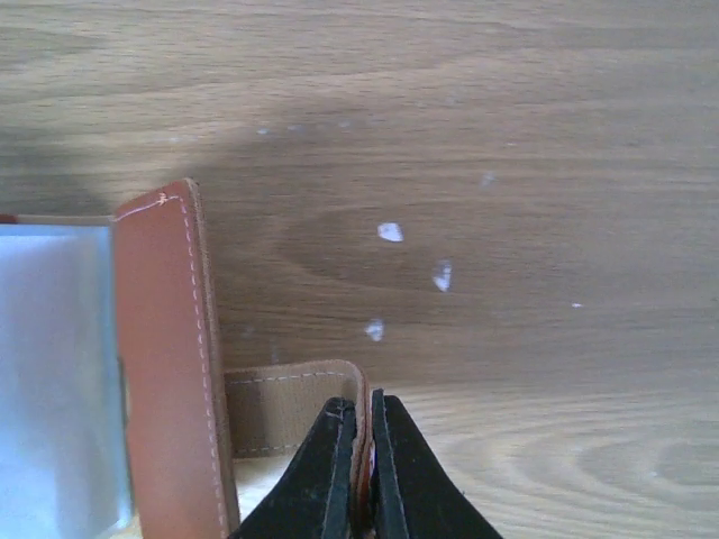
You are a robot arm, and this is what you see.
Find the depth of pixel 182,175. I need it in inches. Answer: 5.6
Would you say pixel 504,142 sits under 11 in away from the camera? Return a boolean. Answer: true
Find the distance between pixel 217,493 and pixel 120,286. I need it in inches. Answer: 2.1
If I'm looking through this camera, how far away is pixel 692,465 (inches)? Answer: 5.4
Does pixel 417,473 sit beyond the 1 in mark from the camera? Return a boolean. Answer: true
How far does the camera sit from pixel 55,508 (inches)? Answer: 4.0
